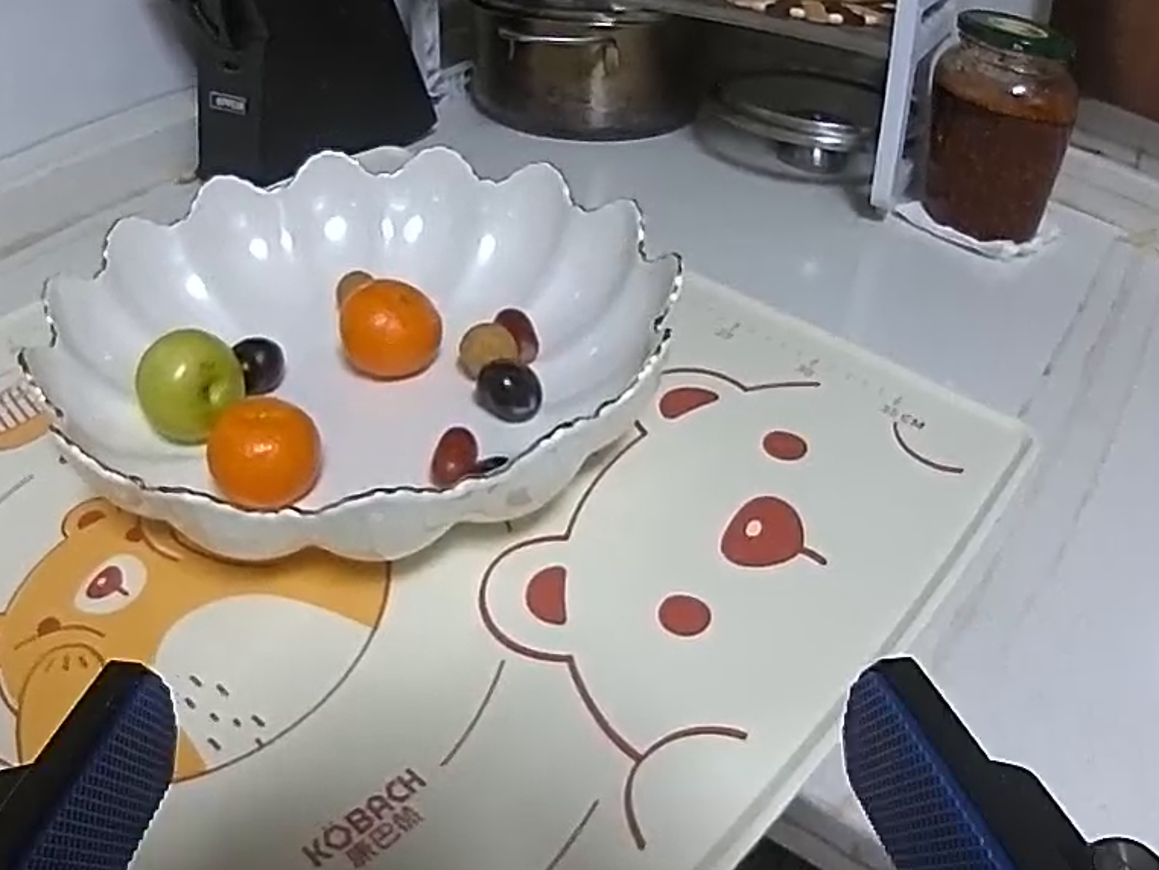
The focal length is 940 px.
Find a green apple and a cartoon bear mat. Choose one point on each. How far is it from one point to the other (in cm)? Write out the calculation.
Green apple: pixel (187, 385), depth ~ 37.8 cm
Cartoon bear mat: pixel (800, 641), depth ~ 32.1 cm
Offset in the image plane ~ 25.8 cm
Depth offset = 37.8 - 32.1 = 5.7 cm
Total distance = sqrt(offset in the image plane**2 + depth offset**2) = sqrt(25.8**2 + 5.7**2) = 26.4 cm
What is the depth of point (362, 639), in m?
0.33
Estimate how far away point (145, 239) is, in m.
0.45
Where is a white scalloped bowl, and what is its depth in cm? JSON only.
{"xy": [131, 283], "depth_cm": 44.2}
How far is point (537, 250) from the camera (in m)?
0.48
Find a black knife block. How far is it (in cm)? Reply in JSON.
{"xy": [314, 17], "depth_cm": 57.8}
